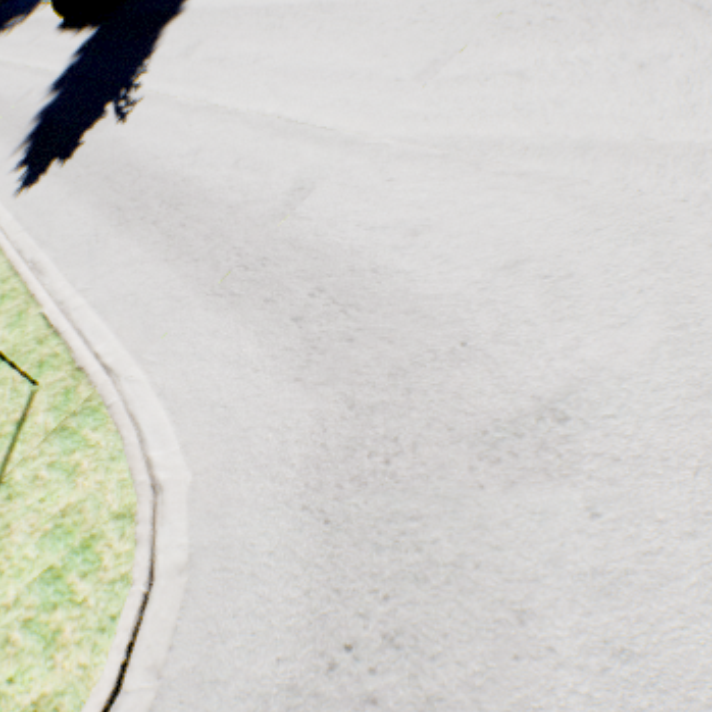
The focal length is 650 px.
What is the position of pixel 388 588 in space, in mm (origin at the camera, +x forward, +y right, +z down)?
(4526, 179, 1496)

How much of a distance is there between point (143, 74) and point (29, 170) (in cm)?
352

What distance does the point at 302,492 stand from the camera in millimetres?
5257

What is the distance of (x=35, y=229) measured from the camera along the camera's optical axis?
11.4 meters

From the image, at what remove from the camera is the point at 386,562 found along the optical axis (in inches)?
183

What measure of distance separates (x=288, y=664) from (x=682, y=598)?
2357 mm

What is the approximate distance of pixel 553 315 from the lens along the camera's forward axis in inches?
209

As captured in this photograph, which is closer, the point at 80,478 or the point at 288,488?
the point at 288,488

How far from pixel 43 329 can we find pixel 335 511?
5.66 metres

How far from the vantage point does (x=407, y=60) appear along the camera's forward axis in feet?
29.4

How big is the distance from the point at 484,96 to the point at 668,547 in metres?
5.38

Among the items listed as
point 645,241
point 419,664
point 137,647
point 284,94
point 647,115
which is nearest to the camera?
point 419,664

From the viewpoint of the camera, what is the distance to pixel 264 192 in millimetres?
8442

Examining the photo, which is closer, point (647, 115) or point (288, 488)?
point (288, 488)

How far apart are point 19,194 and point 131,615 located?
11159 mm

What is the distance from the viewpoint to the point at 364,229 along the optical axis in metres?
7.01

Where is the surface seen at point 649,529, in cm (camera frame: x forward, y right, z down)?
(414, 164, 96)

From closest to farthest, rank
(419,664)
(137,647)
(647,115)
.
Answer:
(419,664)
(137,647)
(647,115)

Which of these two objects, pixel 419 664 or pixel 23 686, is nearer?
pixel 419 664

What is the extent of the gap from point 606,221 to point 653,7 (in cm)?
327

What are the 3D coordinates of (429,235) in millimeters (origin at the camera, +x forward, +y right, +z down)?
(6486, 689, -1208)

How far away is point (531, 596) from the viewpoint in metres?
4.16

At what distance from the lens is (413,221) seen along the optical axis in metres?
6.74
